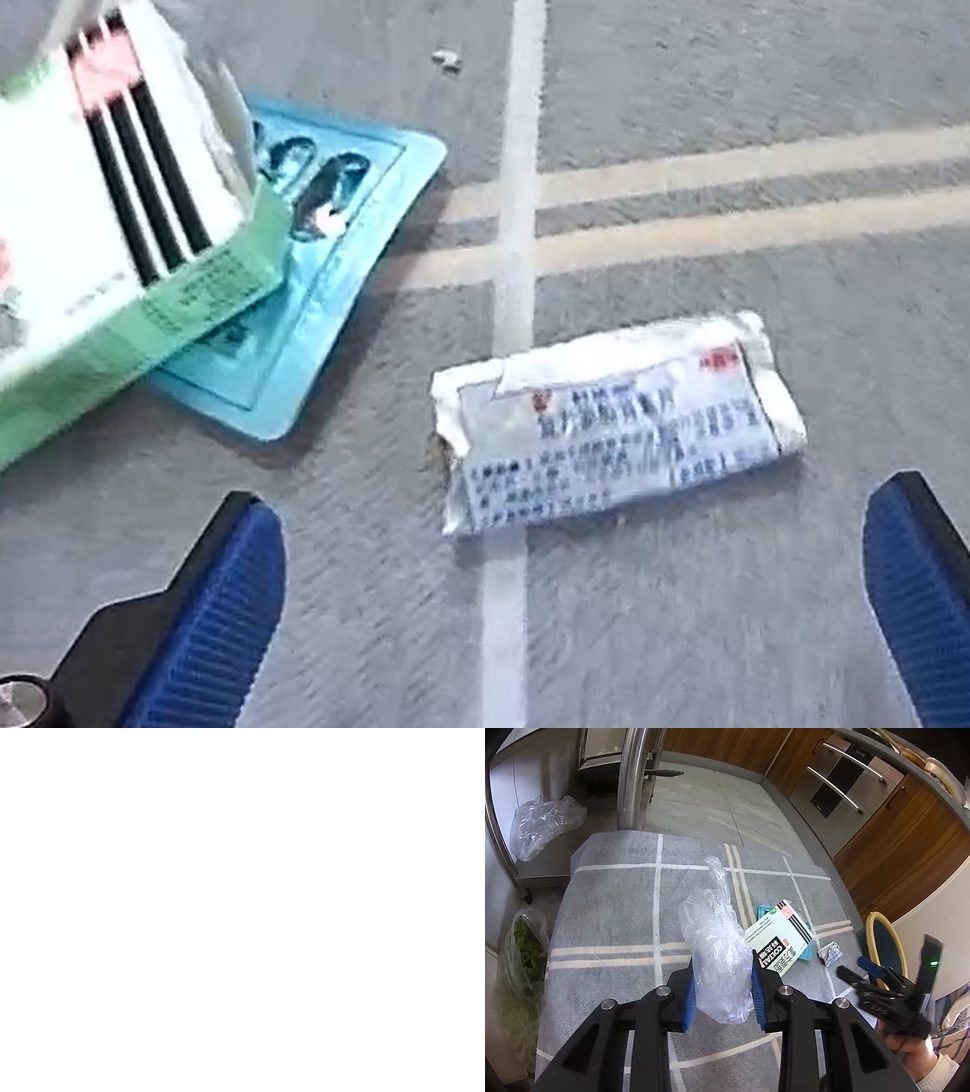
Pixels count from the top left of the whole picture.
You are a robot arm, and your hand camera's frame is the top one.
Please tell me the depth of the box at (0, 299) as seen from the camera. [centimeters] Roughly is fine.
About 16 cm from the camera.
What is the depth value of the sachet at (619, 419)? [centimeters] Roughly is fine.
It's roughly 15 cm from the lens.
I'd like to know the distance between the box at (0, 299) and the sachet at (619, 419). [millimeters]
About 114 mm apart.
